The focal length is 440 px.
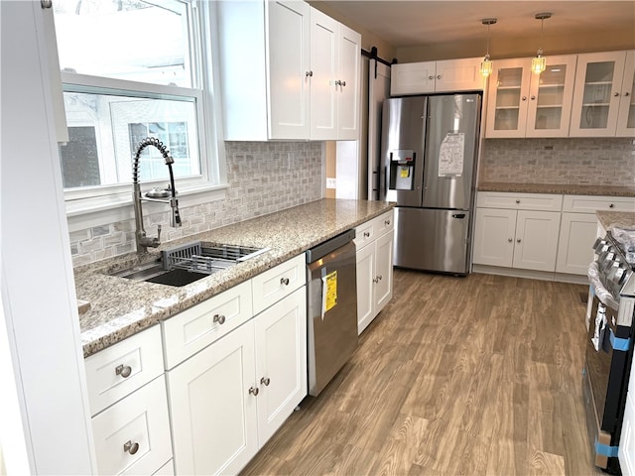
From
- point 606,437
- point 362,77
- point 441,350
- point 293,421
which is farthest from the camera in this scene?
point 362,77

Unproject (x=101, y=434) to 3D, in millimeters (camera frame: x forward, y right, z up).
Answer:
(1121, -550, -502)

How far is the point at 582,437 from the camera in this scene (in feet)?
6.84

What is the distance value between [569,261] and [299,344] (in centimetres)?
330

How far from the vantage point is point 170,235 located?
214 centimetres

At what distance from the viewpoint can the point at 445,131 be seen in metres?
4.24

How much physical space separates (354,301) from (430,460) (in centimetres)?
95

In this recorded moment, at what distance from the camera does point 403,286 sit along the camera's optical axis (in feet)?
14.0

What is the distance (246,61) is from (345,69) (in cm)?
106

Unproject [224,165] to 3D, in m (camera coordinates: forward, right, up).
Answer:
(2.49, -0.52, 0.41)

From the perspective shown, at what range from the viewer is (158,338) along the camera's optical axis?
128 centimetres

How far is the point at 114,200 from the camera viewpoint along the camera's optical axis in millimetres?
1869

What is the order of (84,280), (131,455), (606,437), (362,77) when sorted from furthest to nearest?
(362,77), (606,437), (84,280), (131,455)

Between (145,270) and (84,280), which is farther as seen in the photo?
(145,270)

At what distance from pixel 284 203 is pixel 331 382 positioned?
1.26 m

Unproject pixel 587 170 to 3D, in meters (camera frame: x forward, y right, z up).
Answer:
(4.50, 2.76, 0.69)

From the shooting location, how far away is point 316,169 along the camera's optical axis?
357 cm

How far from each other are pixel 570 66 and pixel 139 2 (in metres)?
3.84

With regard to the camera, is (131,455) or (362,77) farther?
(362,77)

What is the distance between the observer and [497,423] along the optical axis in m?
2.19

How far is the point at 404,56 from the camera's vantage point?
5074 mm

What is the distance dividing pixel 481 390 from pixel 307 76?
209 centimetres

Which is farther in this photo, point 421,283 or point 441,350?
point 421,283
